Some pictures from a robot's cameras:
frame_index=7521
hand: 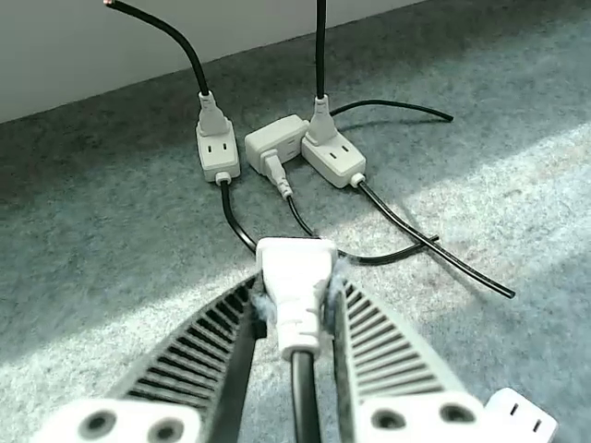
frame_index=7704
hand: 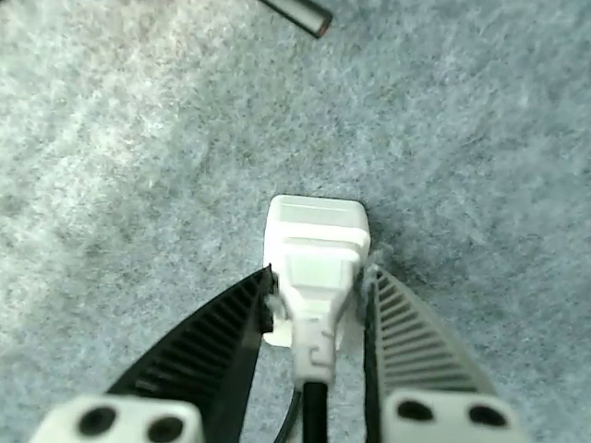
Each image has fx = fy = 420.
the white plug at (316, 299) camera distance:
0.109 metres
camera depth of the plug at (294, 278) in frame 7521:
0.120 metres
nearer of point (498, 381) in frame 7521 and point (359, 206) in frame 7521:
point (498, 381) in frame 7521
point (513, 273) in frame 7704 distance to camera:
0.133 metres
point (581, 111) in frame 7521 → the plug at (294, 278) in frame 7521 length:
0.363 metres
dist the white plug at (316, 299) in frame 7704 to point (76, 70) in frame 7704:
0.081 metres
